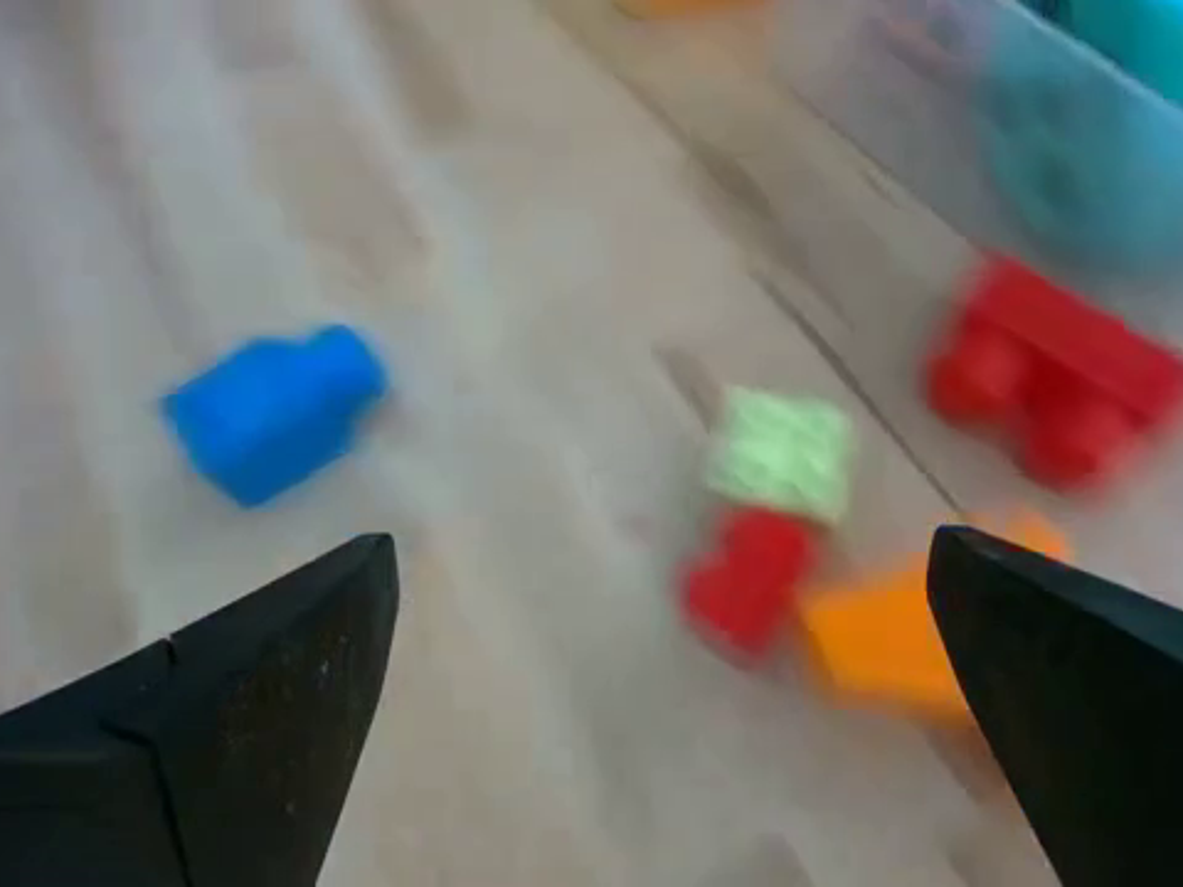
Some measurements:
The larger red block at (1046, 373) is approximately 5.6cm in width.
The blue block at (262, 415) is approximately 5.8cm in width.
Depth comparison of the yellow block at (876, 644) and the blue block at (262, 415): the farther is the blue block.
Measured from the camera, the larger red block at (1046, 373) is 21.1cm away.
